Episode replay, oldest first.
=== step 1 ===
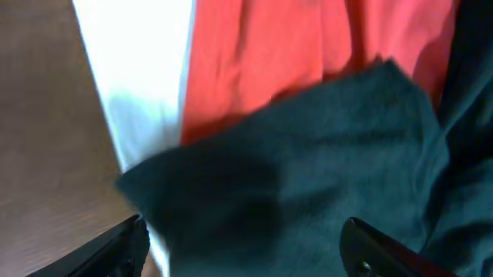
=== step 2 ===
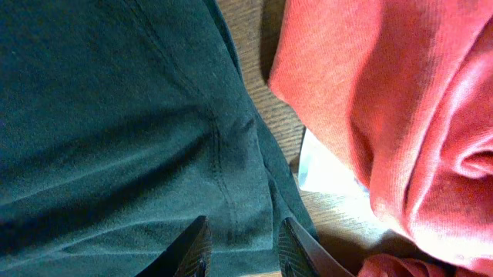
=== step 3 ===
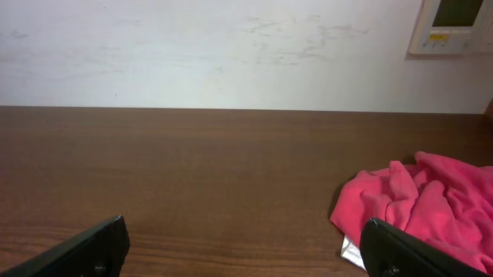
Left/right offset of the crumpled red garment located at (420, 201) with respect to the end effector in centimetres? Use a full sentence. The sideways correction needed to align the end effector with the crumpled red garment located at (420, 201) is 20.4 cm right.
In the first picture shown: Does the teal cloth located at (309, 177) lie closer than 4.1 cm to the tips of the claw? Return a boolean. False
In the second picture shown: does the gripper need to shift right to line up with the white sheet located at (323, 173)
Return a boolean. True
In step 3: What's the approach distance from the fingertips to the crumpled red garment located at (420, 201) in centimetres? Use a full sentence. Projected onto the approach axis, the distance from the fingertips to the crumpled red garment located at (420, 201) comes to 16.1 cm.
